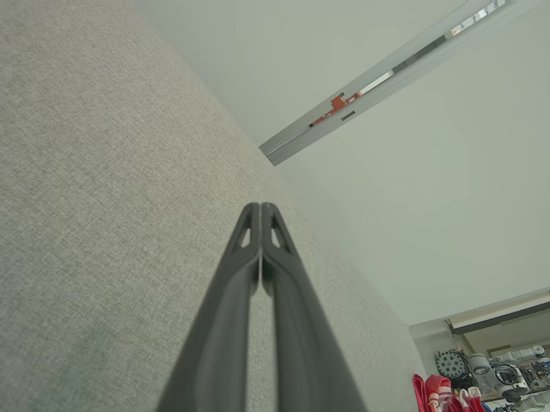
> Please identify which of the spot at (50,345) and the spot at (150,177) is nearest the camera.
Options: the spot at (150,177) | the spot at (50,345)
the spot at (50,345)
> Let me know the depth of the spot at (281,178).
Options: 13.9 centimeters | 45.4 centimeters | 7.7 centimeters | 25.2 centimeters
45.4 centimeters
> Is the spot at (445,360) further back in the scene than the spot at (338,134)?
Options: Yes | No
Yes
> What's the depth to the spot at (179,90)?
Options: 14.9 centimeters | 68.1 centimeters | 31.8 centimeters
31.8 centimeters
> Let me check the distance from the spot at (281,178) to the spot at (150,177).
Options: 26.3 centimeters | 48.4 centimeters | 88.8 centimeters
26.3 centimeters
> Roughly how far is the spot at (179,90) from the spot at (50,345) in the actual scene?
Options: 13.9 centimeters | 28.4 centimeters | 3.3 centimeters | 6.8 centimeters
28.4 centimeters
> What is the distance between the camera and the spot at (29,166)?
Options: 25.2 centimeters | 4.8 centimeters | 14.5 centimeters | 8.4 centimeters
14.5 centimeters
